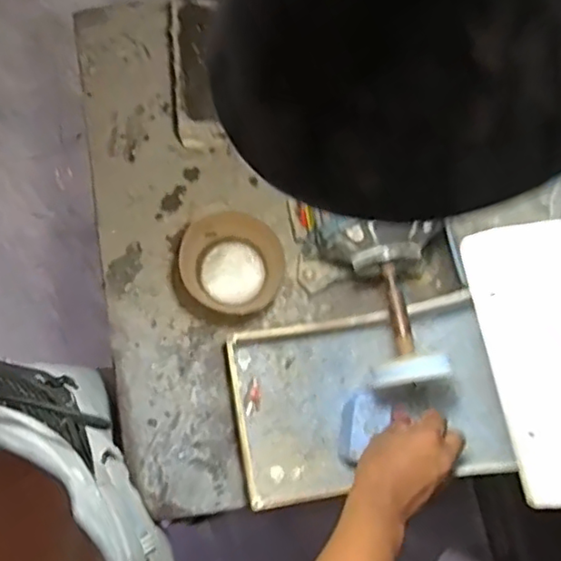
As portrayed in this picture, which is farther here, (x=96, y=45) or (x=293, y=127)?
(x=96, y=45)

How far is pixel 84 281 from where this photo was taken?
1.491 meters

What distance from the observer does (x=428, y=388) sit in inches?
29.25

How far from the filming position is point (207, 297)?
0.721 meters

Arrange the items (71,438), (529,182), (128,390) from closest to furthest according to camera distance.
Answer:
(529,182)
(71,438)
(128,390)

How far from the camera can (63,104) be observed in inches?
60.38

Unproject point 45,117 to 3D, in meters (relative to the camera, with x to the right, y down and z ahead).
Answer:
(-0.617, -0.428, 1.532)

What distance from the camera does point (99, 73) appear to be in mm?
811

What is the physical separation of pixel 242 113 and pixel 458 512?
1468mm

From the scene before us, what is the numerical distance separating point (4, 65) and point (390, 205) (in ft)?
5.270

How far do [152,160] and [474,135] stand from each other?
0.664m

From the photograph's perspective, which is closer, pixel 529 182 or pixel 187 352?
pixel 529 182

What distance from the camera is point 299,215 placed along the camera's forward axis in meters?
0.769

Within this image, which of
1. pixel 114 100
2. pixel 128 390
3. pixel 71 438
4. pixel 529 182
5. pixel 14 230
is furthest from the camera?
pixel 14 230

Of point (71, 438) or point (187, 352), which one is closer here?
point (71, 438)

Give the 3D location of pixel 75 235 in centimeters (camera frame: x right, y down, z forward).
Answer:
(-52.2, -11.5, 149.9)

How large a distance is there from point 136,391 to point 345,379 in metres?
0.251

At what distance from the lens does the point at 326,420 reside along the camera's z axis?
0.734 m

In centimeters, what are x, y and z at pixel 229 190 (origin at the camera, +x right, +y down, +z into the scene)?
(-6.9, -12.0, 79.8)

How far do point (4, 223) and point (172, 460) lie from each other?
1.032 metres

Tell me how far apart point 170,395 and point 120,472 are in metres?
0.119

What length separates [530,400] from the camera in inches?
17.15

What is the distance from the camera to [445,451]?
1.999 feet
